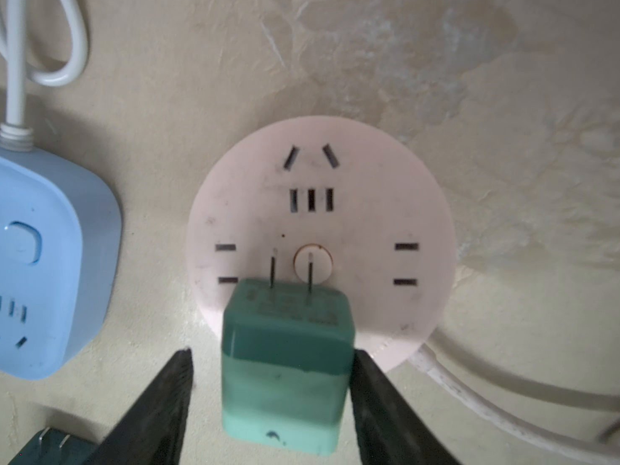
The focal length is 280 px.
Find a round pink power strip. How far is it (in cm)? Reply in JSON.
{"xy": [318, 179], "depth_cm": 10.0}
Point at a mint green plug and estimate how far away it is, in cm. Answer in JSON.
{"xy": [288, 329], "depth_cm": 8.6}
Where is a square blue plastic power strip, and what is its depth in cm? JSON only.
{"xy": [1, 225], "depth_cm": 11.9}
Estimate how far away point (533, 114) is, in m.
0.11
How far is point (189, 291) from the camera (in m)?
0.15
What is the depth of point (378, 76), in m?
0.12
